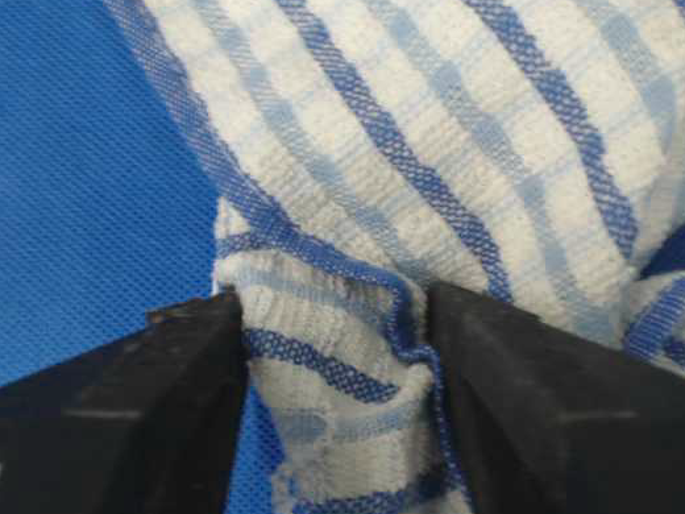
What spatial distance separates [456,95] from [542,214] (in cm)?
2.7

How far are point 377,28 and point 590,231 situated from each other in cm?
5.5

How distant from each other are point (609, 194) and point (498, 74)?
30 mm

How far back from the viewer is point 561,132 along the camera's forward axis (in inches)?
6.15

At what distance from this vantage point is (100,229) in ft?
0.542

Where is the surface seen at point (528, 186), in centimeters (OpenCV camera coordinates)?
(3.4, -1.3, 15.7)

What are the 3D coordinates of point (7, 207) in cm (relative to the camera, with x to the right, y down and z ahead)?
(-6.4, -0.9, 16.5)

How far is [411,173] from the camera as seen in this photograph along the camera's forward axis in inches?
6.23

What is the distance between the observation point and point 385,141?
0.159m

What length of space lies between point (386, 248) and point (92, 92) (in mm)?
65

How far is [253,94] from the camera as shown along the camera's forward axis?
0.534 feet

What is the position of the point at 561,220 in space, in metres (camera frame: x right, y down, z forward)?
(0.040, -0.007, 0.156)

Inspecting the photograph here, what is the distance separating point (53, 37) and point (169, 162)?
34 millimetres

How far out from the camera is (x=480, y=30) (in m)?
0.159

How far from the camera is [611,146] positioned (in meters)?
0.154

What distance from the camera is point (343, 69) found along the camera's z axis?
0.530ft

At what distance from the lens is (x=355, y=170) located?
0.519ft
